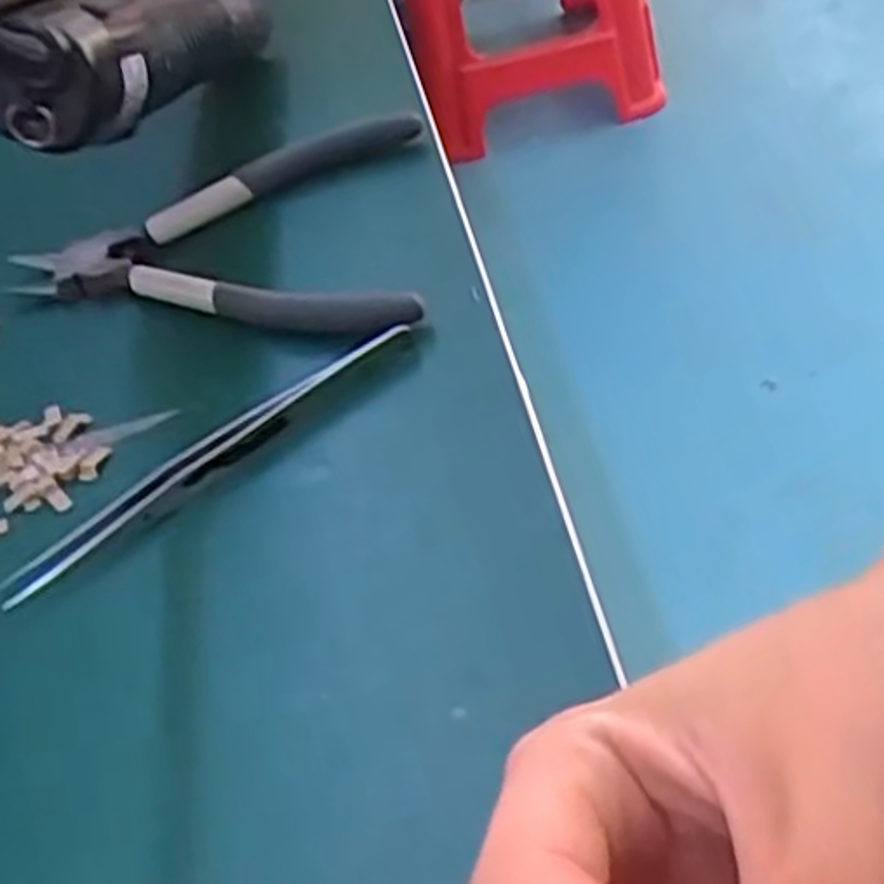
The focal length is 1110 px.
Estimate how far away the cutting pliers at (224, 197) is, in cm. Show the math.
Edge pixels: (14, 291), (421, 126)
True size parallel to the image plane ≈ 15.6 cm
Apparent size = √((421 − 14)² + (291 − 126)²) = 439 px
Depth = focal length × true size ÷ apparent size = 1110 × 15.6 ÷ 439 = 39.4 cm
